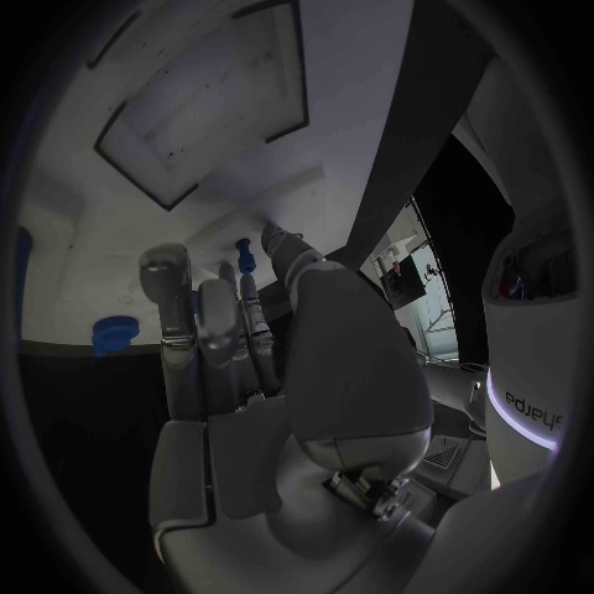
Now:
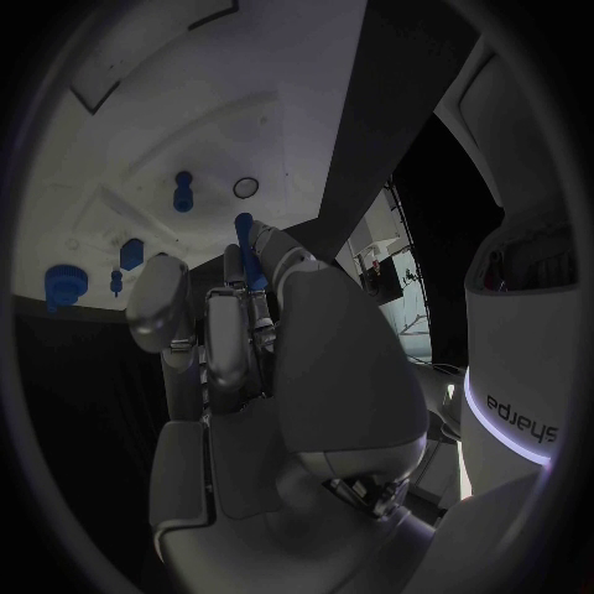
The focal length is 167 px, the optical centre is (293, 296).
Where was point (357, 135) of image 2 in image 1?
[382, 181]
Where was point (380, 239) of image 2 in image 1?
[398, 240]
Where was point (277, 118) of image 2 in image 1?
[322, 187]
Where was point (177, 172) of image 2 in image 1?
[238, 240]
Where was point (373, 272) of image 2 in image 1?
[393, 274]
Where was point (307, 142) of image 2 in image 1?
[342, 198]
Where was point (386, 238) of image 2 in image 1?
[404, 237]
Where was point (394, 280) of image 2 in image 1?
[415, 278]
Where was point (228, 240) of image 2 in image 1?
[270, 278]
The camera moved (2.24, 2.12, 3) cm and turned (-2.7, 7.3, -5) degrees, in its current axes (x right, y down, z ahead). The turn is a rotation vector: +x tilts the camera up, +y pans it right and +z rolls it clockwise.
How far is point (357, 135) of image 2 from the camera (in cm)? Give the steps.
Same point in image 1: (382, 181)
Lens distortion: too large to triangulate
Depth ≈ 11.1 cm
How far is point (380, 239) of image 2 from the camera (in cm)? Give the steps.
Same point in image 1: (398, 240)
Lens distortion: too large to triangulate
Depth ≈ 143.0 cm
